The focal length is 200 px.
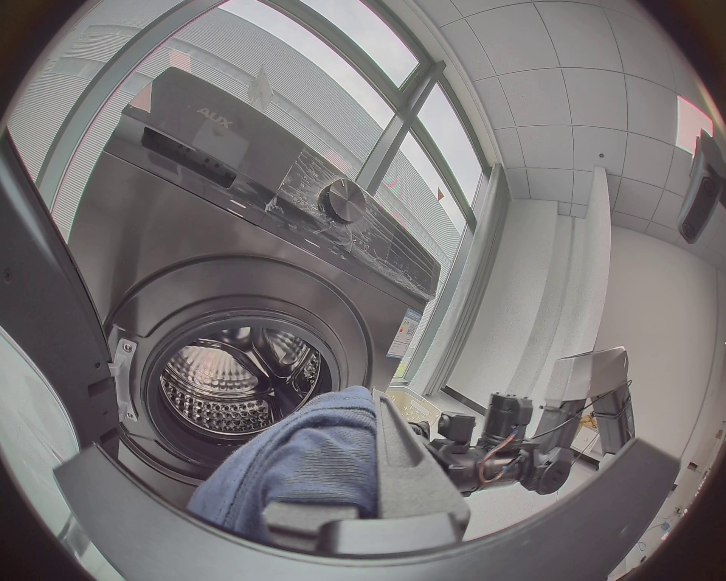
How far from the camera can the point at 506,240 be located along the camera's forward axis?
2195mm

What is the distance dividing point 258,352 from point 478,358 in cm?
233.0

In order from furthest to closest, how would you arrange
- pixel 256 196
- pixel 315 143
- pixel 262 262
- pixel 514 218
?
pixel 514 218 > pixel 315 143 > pixel 262 262 > pixel 256 196

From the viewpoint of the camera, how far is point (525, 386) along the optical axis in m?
1.64

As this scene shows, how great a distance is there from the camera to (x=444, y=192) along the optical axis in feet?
5.25

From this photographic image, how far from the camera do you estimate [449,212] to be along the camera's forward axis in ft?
5.72

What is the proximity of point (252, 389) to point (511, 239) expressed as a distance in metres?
2.99

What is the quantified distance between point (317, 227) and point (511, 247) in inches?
109.99

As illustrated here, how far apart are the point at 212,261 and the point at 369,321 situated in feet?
0.82

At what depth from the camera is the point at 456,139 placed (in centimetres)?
149.8

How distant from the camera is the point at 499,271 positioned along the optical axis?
7.093 ft

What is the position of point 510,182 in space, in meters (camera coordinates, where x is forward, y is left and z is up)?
(2.089, -2.037, 1.478)

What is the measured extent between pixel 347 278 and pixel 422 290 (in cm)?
18.0

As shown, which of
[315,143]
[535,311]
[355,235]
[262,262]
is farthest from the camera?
[535,311]

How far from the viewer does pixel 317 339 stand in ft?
0.93

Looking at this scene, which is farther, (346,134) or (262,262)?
(346,134)

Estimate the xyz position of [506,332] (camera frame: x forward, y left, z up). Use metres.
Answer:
(1.919, -1.665, -0.498)

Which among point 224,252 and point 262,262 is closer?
point 224,252

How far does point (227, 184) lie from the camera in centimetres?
16.3

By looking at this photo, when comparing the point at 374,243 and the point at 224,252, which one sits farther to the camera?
the point at 374,243

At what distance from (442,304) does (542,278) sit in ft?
4.42

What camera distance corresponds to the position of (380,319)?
13.84 inches

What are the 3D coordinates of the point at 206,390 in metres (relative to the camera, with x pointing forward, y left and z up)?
(0.402, 0.417, -0.272)
